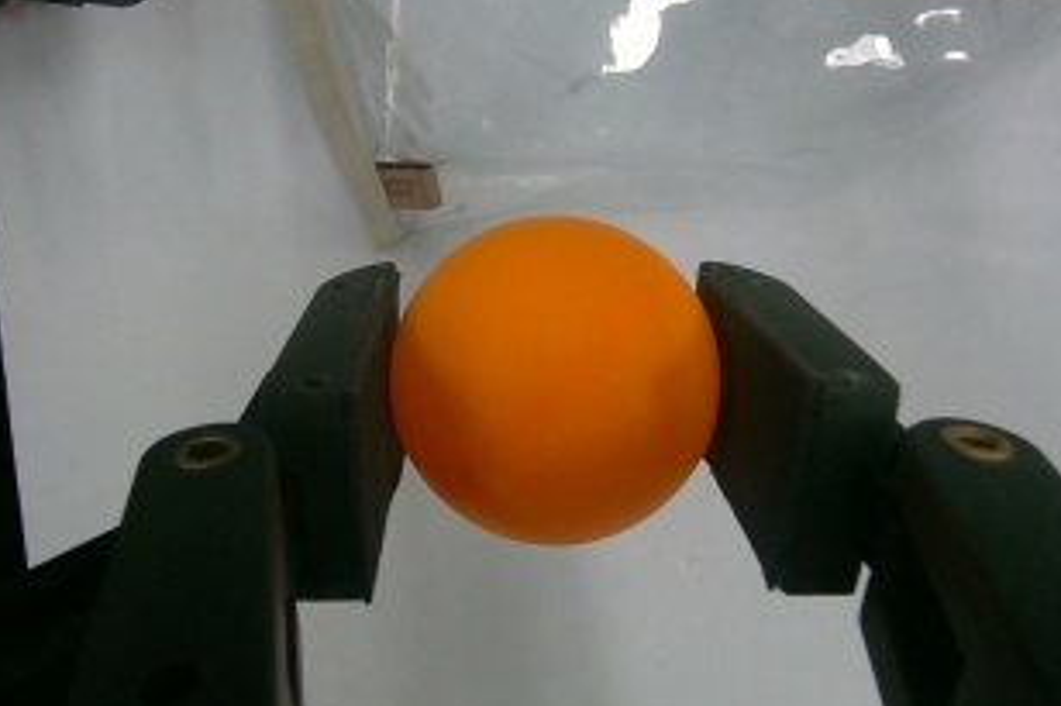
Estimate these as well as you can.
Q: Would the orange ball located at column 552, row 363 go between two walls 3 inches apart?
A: yes
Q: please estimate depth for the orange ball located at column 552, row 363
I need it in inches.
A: 3.4 inches
